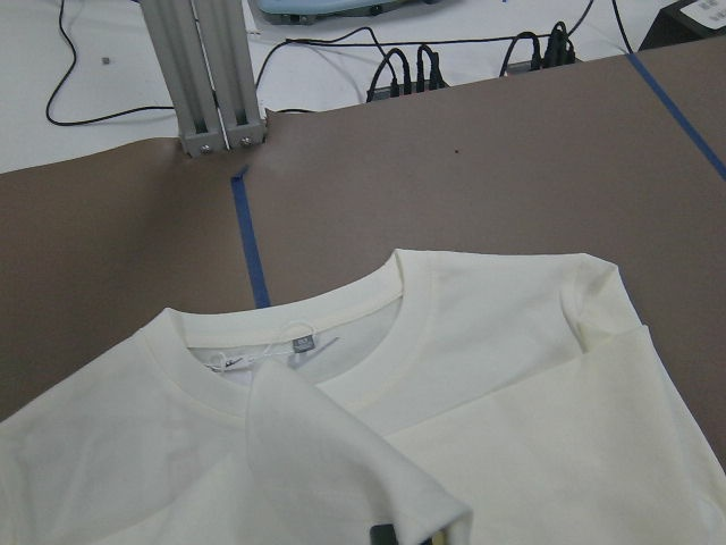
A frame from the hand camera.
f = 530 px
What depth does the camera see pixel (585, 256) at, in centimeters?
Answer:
About 40.0 centimetres.
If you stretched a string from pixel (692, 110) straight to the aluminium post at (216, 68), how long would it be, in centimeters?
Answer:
roughly 42.4 centimetres
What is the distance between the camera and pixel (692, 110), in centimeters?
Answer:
Depth: 48.6 centimetres.
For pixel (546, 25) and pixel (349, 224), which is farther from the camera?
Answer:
Pixel (546, 25) is more distant.
